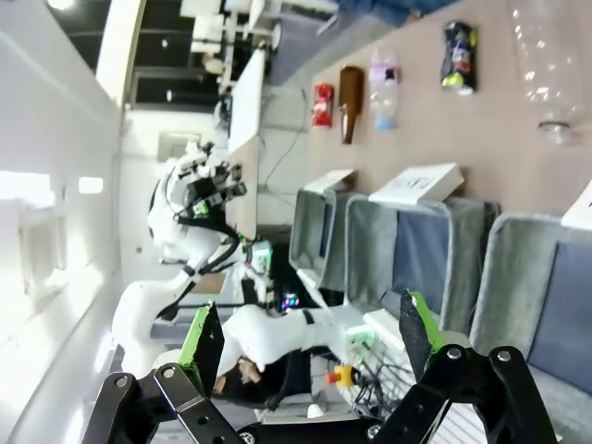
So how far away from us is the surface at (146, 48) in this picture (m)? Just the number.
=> 5.01
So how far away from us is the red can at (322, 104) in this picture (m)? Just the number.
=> 0.91
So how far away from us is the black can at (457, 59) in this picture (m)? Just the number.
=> 0.41
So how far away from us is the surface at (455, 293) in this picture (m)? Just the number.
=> 0.39
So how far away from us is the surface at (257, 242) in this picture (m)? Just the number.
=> 2.08
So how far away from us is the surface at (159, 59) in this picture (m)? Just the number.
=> 5.14
